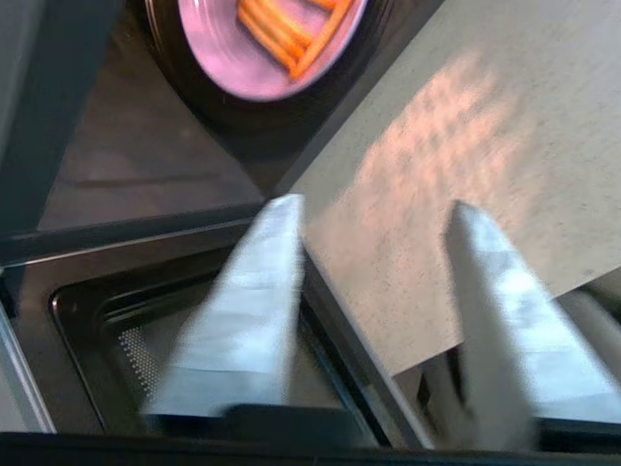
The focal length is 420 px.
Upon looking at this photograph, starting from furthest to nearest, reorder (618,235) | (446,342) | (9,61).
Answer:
(446,342) > (618,235) > (9,61)

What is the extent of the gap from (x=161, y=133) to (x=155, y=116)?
2.2cm

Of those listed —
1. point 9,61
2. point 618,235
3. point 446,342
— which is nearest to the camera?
point 9,61

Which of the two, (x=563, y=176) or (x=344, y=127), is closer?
(x=563, y=176)

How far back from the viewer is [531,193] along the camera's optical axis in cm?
33.0

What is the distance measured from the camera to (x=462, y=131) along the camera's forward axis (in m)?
0.356

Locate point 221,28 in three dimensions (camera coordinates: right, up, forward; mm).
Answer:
(-83, 191, 394)

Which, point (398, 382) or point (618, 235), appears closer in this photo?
point (618, 235)

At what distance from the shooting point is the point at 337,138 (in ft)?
1.396

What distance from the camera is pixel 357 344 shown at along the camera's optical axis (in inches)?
16.27

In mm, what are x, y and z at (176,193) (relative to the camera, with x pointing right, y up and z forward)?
(-118, 35, 374)

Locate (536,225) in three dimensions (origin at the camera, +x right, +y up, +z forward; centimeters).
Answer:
(18.4, 0.6, 33.0)

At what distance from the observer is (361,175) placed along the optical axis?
16.48 inches

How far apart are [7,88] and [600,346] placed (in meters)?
0.996

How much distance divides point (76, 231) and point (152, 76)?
0.213 m

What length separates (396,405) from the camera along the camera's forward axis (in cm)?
39.5

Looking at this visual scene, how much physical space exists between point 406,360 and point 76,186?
334 mm

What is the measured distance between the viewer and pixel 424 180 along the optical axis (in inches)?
15.05

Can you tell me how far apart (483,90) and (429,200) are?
4.08 inches

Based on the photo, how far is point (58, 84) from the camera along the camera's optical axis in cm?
20.2

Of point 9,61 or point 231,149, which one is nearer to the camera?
point 9,61

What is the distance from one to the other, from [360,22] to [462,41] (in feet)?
0.299

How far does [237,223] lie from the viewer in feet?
1.318
